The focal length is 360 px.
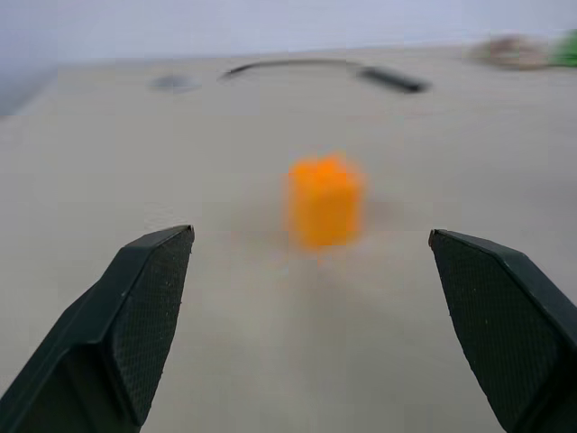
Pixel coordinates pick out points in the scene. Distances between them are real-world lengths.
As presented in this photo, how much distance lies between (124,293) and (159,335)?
1.7cm

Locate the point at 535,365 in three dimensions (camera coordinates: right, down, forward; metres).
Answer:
(0.044, 0.026, 0.062)

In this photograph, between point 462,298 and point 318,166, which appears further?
point 318,166

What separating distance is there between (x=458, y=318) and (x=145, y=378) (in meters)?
0.072

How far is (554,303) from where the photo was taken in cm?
6.3

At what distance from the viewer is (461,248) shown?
86mm

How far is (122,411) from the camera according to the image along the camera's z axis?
6.4 centimetres

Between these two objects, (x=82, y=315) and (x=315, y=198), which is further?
(x=315, y=198)

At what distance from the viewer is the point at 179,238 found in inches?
3.57

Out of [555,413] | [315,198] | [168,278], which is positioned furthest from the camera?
[315,198]

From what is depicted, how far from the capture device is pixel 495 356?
0.234 ft

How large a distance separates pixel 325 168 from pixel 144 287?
149 mm

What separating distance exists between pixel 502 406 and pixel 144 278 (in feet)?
0.241

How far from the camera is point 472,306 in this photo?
8.0 centimetres

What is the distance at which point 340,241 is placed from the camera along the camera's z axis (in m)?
0.194

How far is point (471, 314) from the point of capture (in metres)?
0.080

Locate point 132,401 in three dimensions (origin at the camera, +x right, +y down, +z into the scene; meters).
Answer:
(-0.028, 0.033, 0.064)

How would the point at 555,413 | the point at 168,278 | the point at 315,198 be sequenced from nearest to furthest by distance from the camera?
the point at 555,413 < the point at 168,278 < the point at 315,198

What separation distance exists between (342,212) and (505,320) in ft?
0.409

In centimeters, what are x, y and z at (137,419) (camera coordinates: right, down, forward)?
(-2.8, 3.8, 6.6)

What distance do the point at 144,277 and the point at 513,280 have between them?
7.1 cm

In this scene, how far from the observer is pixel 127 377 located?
0.204 feet
